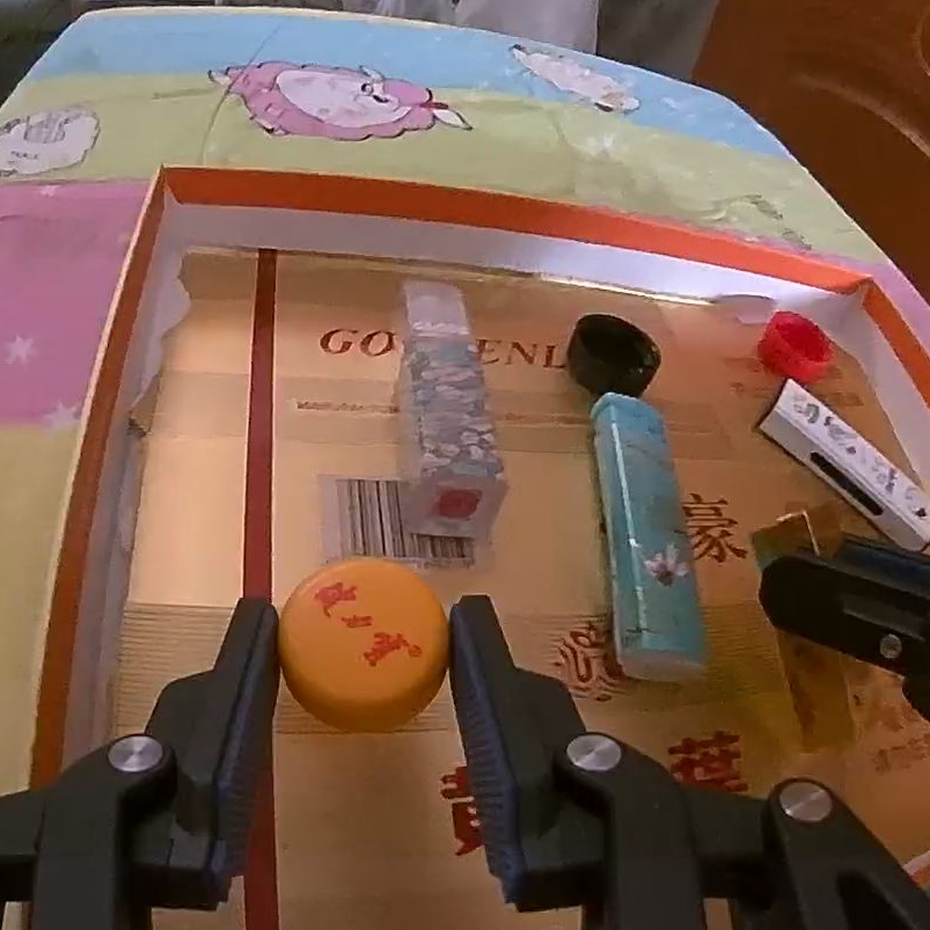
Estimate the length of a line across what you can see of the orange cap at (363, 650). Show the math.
Physical size ≈ 3.0 cm
Endpoints: (363, 558), (363, 732)
Apparent size = 732 - 558 = 174 px
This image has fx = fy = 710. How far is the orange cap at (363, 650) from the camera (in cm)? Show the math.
Distance from the camera = focal length × physical size / apparent size = 710 × 3.0 / 174 = 12.2 cm
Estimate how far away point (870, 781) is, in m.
0.14
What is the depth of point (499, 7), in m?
1.22
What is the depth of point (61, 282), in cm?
21.4
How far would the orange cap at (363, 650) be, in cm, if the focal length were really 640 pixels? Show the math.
Distance from the camera = focal length × physical size / apparent size = 640 × 3.0 / 174 = 11.0 cm
